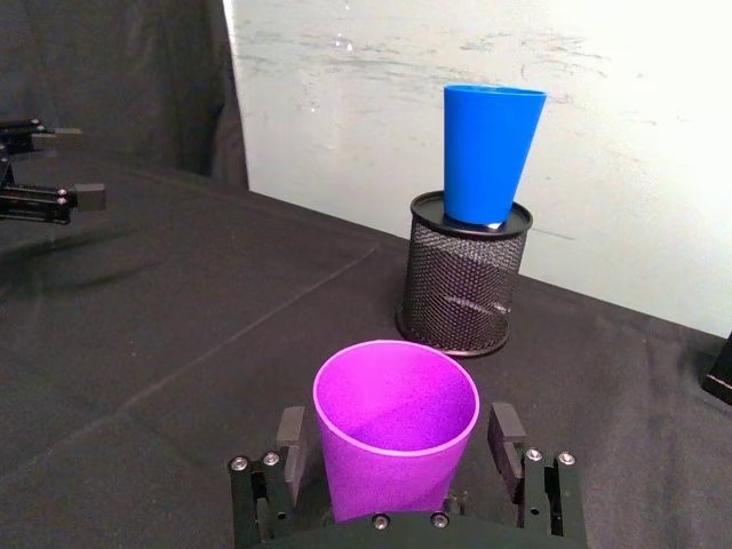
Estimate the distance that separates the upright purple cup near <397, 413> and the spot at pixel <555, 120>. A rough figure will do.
~56 centimeters.

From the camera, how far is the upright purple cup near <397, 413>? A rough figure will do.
~21 centimeters.

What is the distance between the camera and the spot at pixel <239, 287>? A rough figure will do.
~40 centimeters.

